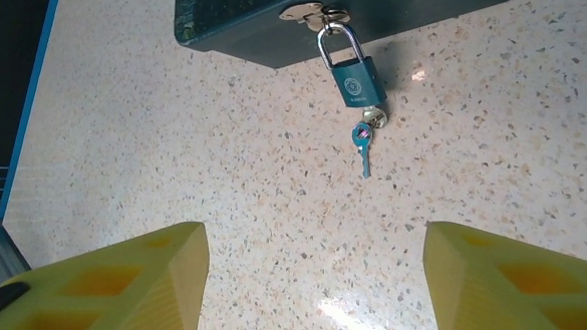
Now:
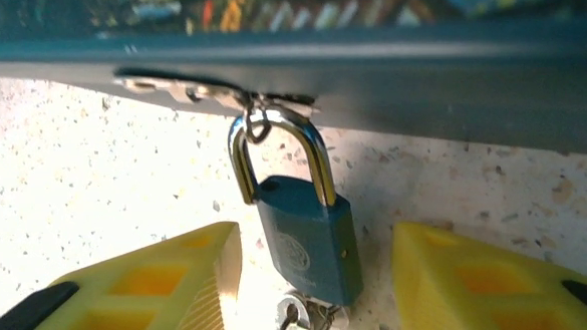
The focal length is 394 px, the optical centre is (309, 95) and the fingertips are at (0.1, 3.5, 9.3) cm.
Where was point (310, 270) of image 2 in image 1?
[362, 92]
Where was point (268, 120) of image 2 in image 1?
[332, 25]
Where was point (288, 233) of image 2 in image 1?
[348, 77]
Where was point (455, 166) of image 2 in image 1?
[417, 39]
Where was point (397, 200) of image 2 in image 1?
[397, 63]
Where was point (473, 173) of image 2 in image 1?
[425, 39]
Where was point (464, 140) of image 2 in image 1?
[418, 27]
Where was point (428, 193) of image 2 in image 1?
[409, 55]
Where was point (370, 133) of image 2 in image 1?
[378, 40]
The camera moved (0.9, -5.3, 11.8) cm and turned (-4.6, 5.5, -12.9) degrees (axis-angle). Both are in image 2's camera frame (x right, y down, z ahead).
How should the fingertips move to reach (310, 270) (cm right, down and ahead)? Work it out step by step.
Match in image 1: (362, 92)
Lens distortion: small
With the camera's turn undone = (362, 92) rotated by (4.6, -5.5, 12.9) degrees = (327, 68)
Parallax in y = 68 − 270 = -202 px
Pixels from centre = 68 − 95 = -27 px
Depth = (focal length × move down − pixels from centre × move ahead) / parallax = (394 × (-5.3) − (-27) × 11.8) / (-202) = (-2088.2 − (-318.6)) / (-202) = -1769.6 / (-202) = 8.8 cm
Right of the camera = (x − centre x) × depth / focal length = (310 − 309) × 8.8 / 394 = 0.0 cm
Down from the camera = (y − centre y) × depth / focal length = (270 − 95) × 8.8 / 394 = 3.9 cm
Offset = (right, down, depth) − fingertips = (0.0, 3.9, 8.8) − (0.1, 3.5, 9.3) = (-0.1, 0.4, -0.5) cm
Would closing now pinch that exact spot? yes
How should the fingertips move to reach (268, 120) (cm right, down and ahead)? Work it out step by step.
Match in image 1: (332, 25)
Lens distortion: small
With the camera's turn undone = (332, 25) rotated by (4.6, -5.5, 12.9) degrees = (313, -5)
Parallax in y = -5 − 120 = -125 px
Pixels from centre = -5 − 95 = -100 px
Depth = (focal length × move down − pixels from centre × move ahead) / parallax = (394 × (-5.3) − (-100) × 11.8) / (-125) = (-2088.2 − (-1180)) / (-125) = -908.2 / (-125) = 7.3 cm
Right of the camera = (x − centre x) × depth / focal length = (268 − 309) × 7.3 / 394 = -0.8 cm
Down from the camera = (y − centre y) × depth / focal length = (120 − 95) × 7.3 / 394 = 0.5 cm
Offset = (right, down, depth) − fingertips = (-0.8, 0.5, 7.3) − (0.1, 3.5, 9.3) = (-0.9, -3.0, -2.0) cm
Would closing now pinch that exact spot? no
